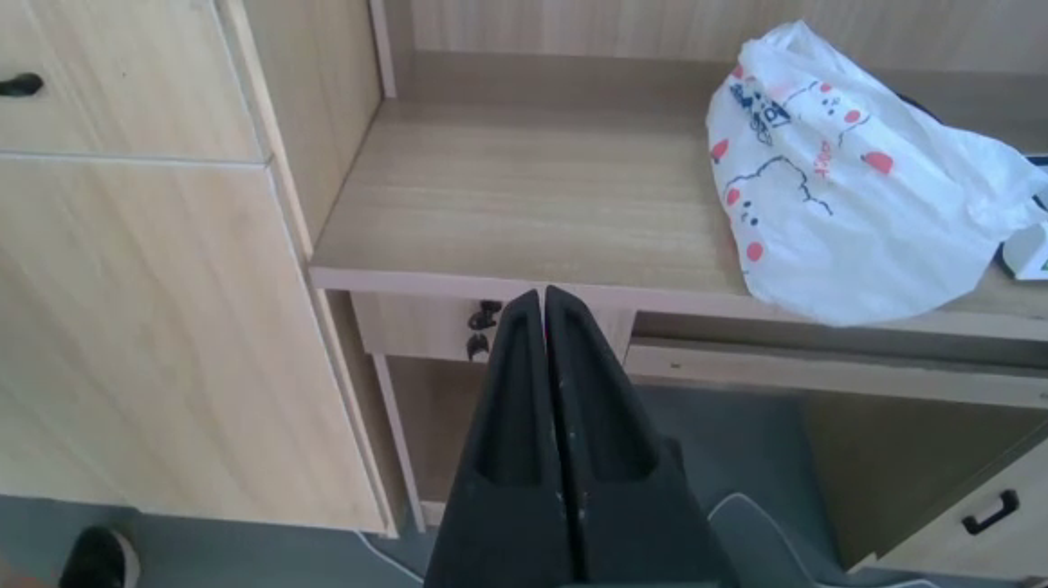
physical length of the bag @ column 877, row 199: 0.269 meters.
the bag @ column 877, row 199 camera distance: 0.428 meters.
